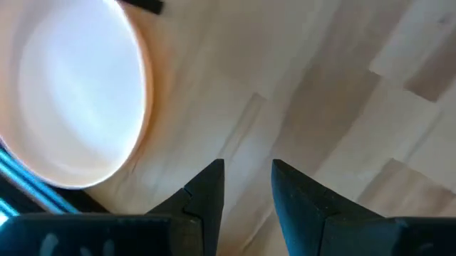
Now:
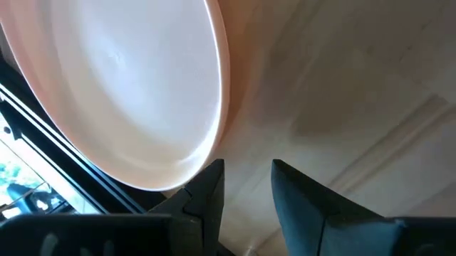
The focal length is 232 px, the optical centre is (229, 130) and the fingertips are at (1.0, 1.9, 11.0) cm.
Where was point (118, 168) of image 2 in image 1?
[52, 173]
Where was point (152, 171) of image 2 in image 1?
[78, 173]
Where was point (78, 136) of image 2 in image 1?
[21, 148]
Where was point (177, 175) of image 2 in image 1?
[101, 173]
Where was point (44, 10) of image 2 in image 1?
[16, 51]
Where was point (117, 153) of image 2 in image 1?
[52, 161]
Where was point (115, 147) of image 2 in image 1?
[50, 156]
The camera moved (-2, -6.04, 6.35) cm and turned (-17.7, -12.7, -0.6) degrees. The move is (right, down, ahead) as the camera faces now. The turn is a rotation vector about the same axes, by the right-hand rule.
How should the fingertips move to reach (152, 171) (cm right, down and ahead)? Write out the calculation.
Same point in image 1: (78, 173)
Lens distortion: small
With the camera's turn undone = (78, 173) rotated by (17.7, 12.7, 0.6) degrees = (144, 99)
Parallax in y = 99 - 171 = -72 px
Pixels from centre = 99 - 130 = -31 px
Depth = (focal length * move down - pixels from centre * move ahead) / parallax = (232 * (-6.04) - (-31) * 6.35) / (-72) = (-1401.28 - (-196.85)) / (-72) = -1204.43 / (-72) = 16.7 cm
Right of the camera = (x - centre x) * depth / focal length = (152 - 229) * 16.7 / 232 = -5.5 cm
Down from the camera = (y - centre y) * depth / focal length = (171 - 130) * 16.7 / 232 = 3.0 cm
Offset = (right, down, depth) - fingertips = (-5.5, 3.0, 16.7) - (1.0, 1.9, 11.0) = (-6.5, 1.1, 5.7) cm
Between the fingers? no
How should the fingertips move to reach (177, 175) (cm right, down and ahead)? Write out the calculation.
Same point in image 1: (101, 173)
Lens distortion: small
With the camera's turn undone = (101, 173) rotated by (17.7, 12.7, 0.6) degrees = (163, 99)
Parallax in y = 99 - 175 = -76 px
Pixels from centre = 99 - 130 = -31 px
Depth = (focal length * move down - pixels from centre * move ahead) / parallax = (232 * (-6.04) - (-31) * 6.35) / (-76) = (-1401.28 - (-196.85)) / (-76) = -1204.43 / (-76) = 15.8 cm
Right of the camera = (x - centre x) * depth / focal length = (177 - 229) * 15.8 / 232 = -3.5 cm
Down from the camera = (y - centre y) * depth / focal length = (175 - 130) * 15.8 / 232 = 3.1 cm
Offset = (right, down, depth) - fingertips = (-3.5, 3.1, 15.8) - (1.0, 1.9, 11.0) = (-4.5, 1.2, 4.8) cm
Between the fingers? no
